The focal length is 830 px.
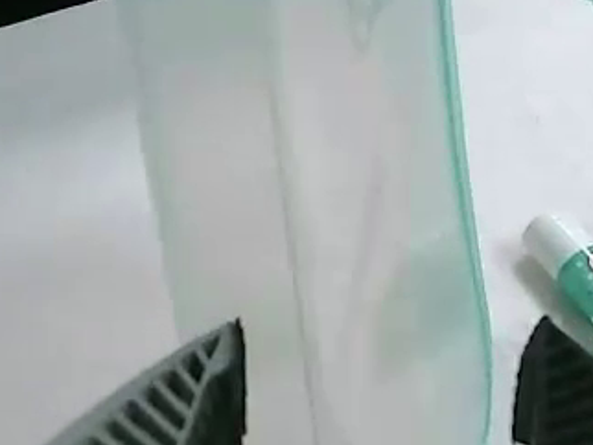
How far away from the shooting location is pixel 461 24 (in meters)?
0.41

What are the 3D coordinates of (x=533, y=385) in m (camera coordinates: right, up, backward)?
(0.033, -0.022, -0.117)

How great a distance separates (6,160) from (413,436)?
0.738 ft

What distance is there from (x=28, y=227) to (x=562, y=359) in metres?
0.28

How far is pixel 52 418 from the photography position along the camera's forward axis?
289mm

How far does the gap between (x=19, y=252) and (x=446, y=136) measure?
0.601 feet

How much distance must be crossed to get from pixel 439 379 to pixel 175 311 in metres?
0.10

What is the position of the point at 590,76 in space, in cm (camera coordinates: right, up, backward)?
(13.4, 6.7, -37.8)

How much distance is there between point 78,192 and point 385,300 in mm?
150

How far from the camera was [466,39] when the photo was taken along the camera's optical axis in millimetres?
405

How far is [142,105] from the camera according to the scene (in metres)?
0.39

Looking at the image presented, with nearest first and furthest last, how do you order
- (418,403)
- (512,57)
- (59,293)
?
(418,403)
(59,293)
(512,57)

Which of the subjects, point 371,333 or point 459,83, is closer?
point 371,333

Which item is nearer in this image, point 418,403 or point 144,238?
point 418,403

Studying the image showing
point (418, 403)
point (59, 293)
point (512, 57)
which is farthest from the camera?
point (512, 57)

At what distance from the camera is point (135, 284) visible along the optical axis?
0.33m

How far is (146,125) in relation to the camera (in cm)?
38.1

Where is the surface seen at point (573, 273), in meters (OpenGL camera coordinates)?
(0.097, -0.018, -0.291)

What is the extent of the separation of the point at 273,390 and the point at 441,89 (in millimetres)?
161

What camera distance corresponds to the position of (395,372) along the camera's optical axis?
275mm

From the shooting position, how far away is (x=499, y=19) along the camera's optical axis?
41.4cm

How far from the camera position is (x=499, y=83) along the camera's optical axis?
1.249 feet

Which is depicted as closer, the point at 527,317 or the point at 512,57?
the point at 527,317
